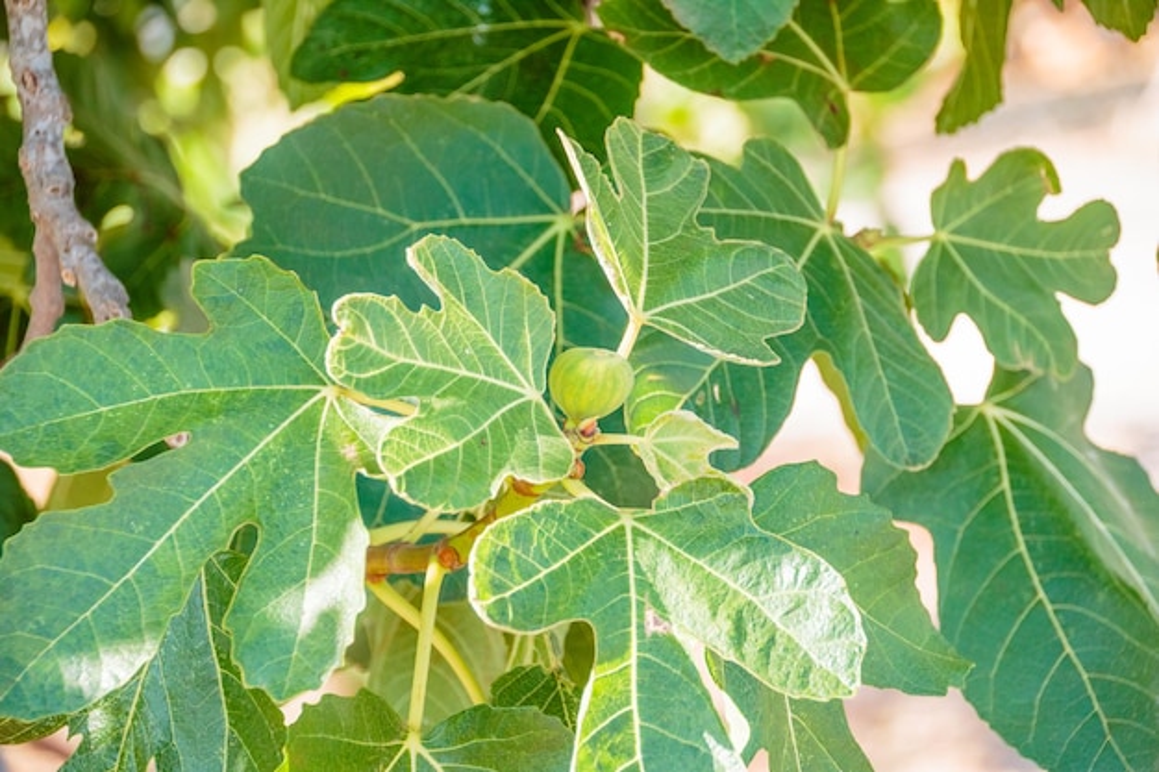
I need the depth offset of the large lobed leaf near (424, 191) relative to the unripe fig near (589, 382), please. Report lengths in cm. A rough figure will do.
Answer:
Relative to the camera, the large lobed leaf near (424, 191) is deeper than the unripe fig near (589, 382) by 14 cm.
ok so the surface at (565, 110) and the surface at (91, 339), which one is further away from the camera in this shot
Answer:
As for the surface at (565, 110) and the surface at (91, 339), the farther away is the surface at (565, 110).
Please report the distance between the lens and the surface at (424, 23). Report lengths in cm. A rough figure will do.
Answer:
The camera sees the surface at (424, 23) at a depth of 76 cm.
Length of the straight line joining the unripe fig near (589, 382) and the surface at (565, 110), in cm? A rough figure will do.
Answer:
The distance separating the unripe fig near (589, 382) and the surface at (565, 110) is roughly 22 cm.
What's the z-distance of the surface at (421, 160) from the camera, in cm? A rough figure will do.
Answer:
In camera coordinates, the surface at (421, 160) has a depth of 73 cm.
